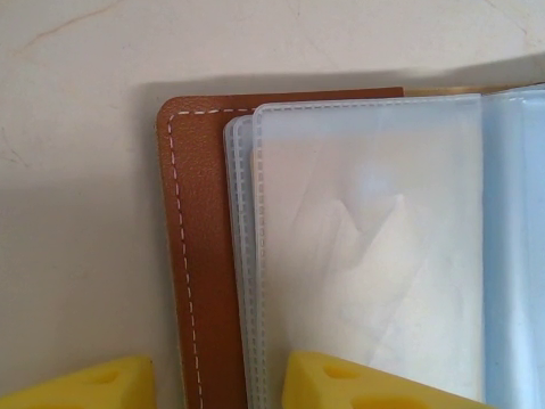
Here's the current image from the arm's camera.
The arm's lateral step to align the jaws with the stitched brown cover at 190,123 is 0.6 cm to the left.
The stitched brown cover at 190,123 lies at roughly 8.7 cm from the camera.
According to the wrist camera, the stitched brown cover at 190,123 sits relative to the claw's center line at 4.8 cm up.
